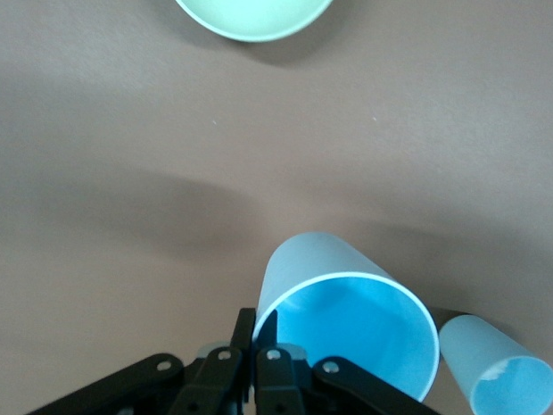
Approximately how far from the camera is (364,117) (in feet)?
1.03

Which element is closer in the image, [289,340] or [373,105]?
[289,340]

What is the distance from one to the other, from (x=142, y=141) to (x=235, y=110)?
0.290ft

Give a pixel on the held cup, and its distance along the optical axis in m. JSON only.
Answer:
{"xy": [349, 322], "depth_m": 0.204}

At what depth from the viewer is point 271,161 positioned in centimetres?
32.0

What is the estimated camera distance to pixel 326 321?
215mm

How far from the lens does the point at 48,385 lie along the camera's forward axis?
37.4 centimetres

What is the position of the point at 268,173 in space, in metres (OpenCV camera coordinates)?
(-0.008, -0.031, 0.323)

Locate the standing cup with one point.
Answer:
[499,377]

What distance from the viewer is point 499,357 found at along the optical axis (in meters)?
0.29

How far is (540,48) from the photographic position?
303 mm

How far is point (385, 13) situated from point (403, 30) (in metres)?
0.02

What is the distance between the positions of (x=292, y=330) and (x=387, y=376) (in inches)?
2.64

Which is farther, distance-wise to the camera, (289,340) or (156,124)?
(156,124)

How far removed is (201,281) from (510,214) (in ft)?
1.04

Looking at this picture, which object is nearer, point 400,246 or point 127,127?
point 127,127

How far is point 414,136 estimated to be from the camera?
0.32 m

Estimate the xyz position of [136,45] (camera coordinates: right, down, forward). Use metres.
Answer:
(-0.119, -0.137, 0.292)

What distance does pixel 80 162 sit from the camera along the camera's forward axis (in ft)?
1.03
